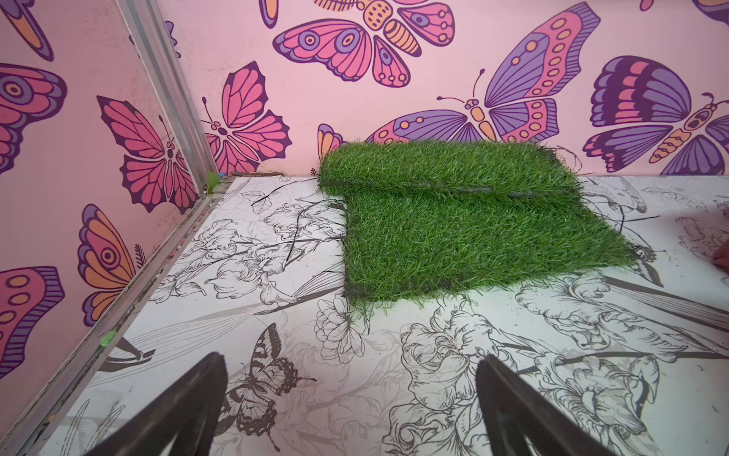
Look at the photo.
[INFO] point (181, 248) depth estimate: 32.6 cm
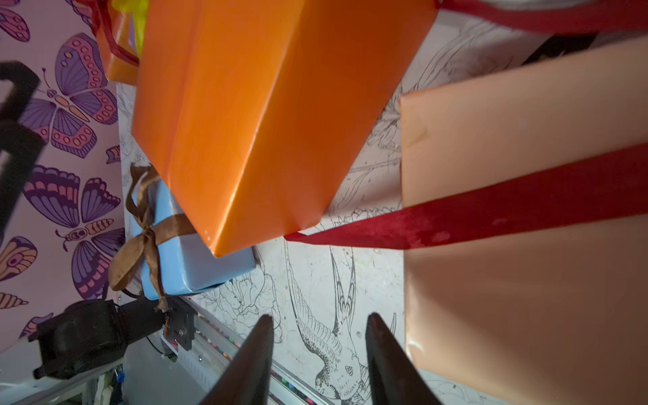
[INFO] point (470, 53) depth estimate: 14.2 cm
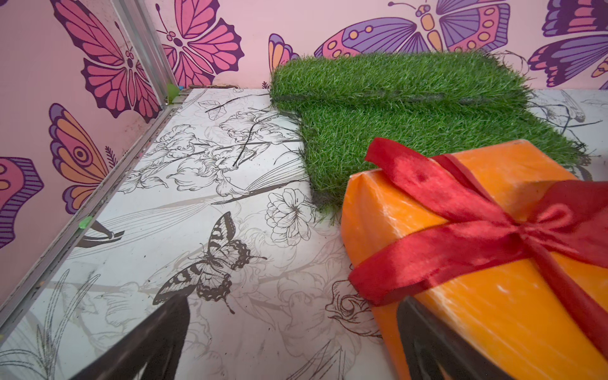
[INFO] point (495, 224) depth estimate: 10.3 cm
